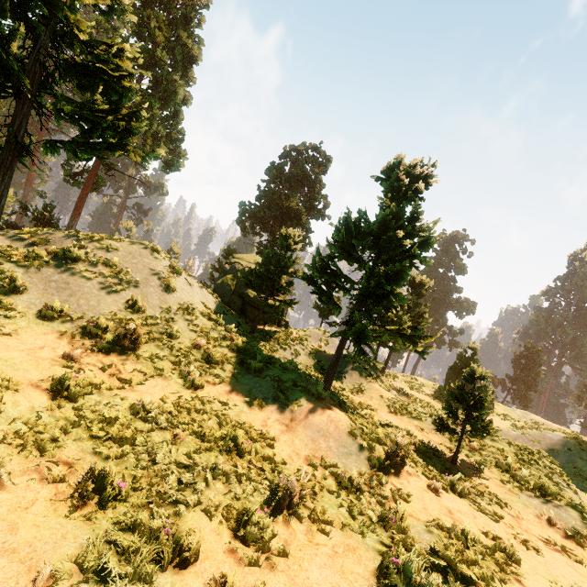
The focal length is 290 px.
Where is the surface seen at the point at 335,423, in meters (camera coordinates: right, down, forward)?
(1.18, 3.68, 8.32)

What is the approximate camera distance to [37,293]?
888cm

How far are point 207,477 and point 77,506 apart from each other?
2034 millimetres

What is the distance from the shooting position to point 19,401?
528 centimetres

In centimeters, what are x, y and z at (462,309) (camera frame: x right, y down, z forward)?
(3885, 368, 6738)

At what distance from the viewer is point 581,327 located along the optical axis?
71625mm

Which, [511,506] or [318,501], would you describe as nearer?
[318,501]

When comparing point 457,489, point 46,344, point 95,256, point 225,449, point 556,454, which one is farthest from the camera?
point 556,454

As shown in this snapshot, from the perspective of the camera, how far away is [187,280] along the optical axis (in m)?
14.1

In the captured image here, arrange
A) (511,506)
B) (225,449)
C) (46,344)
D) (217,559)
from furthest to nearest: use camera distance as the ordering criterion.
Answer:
(511,506) > (46,344) > (225,449) > (217,559)

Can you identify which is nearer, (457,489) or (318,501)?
(318,501)

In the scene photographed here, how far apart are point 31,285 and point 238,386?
7.02 metres

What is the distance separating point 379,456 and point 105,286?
10112mm

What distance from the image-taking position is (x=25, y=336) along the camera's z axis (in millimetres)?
7406

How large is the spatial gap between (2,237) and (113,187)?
7872 centimetres

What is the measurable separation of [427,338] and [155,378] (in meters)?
10.4

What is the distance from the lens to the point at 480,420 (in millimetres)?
9703

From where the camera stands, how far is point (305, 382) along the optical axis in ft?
34.0

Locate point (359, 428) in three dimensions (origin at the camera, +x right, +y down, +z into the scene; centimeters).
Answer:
(188, 388, 841)

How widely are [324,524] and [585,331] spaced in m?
102

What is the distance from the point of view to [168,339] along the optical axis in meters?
9.66

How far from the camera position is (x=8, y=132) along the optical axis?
8.02m

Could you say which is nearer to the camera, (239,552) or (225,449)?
(239,552)
